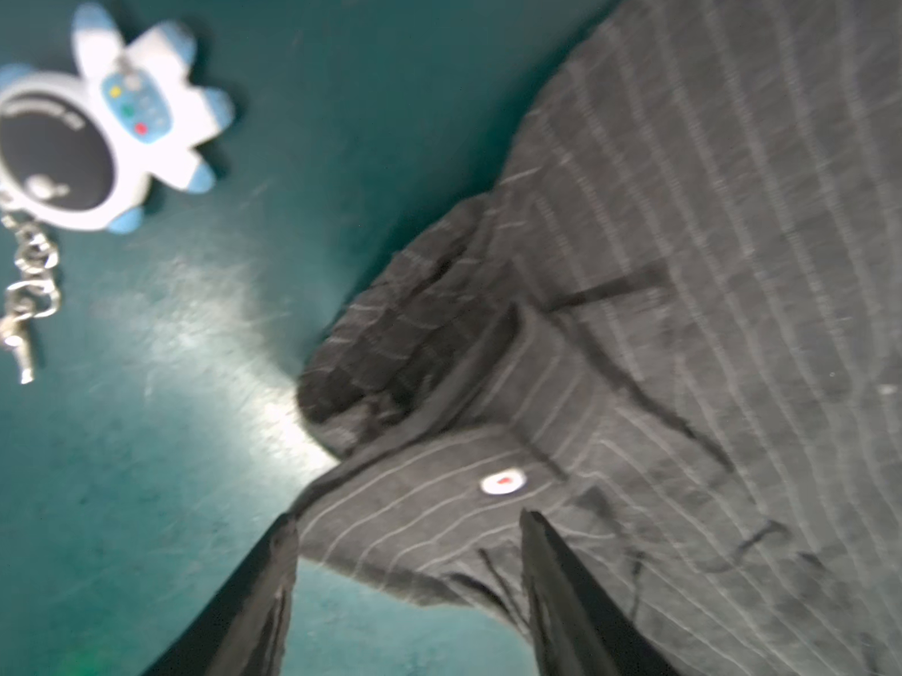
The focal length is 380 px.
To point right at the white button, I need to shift 3 cm to the right and 0 cm up.
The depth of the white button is 11 cm.
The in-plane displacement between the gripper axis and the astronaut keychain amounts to 6 cm to the left and 8 cm up.
